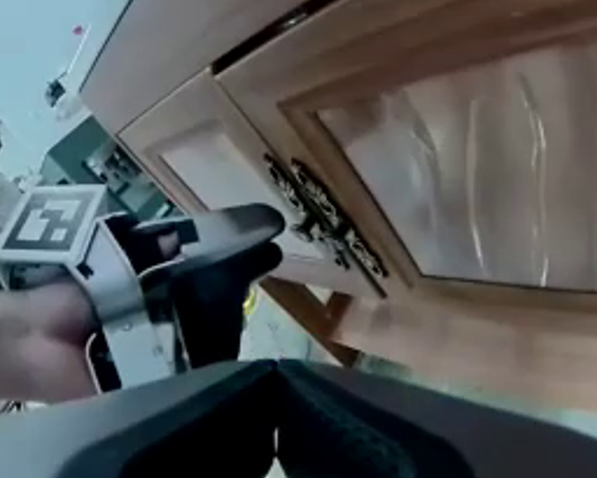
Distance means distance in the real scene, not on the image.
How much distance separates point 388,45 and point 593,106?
0.092m

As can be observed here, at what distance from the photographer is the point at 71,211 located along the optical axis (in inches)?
8.03

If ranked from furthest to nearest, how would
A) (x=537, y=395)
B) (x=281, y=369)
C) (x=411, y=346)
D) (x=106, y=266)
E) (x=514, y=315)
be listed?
(x=411, y=346), (x=537, y=395), (x=514, y=315), (x=106, y=266), (x=281, y=369)

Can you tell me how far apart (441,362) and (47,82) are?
3569mm

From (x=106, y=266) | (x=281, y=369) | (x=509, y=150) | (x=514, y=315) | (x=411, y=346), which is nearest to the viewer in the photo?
(x=281, y=369)

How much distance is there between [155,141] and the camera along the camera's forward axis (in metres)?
0.363

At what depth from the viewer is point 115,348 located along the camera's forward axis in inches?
7.15

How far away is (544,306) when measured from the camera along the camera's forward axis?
0.233 metres

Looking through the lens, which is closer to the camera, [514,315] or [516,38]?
[516,38]

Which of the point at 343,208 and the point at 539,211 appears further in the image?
the point at 343,208

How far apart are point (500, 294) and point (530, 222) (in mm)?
87

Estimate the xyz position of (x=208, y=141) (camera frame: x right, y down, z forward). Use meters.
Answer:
(-0.080, -0.086, 0.297)

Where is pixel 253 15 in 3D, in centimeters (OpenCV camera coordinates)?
(-2.4, -11.8, 16.3)

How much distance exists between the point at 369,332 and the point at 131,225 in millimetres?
555

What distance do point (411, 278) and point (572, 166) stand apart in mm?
180

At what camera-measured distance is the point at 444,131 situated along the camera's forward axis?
0.170 meters

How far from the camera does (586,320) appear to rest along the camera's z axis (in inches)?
8.55

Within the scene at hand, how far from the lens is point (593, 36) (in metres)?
0.093

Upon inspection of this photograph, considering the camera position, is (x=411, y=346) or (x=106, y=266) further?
(x=411, y=346)

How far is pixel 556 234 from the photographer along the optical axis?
183 millimetres

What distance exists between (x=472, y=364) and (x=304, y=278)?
0.312 metres

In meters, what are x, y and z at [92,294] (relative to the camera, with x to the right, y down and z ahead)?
(-0.114, 0.033, 0.179)

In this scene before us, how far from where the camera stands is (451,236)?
0.783 feet
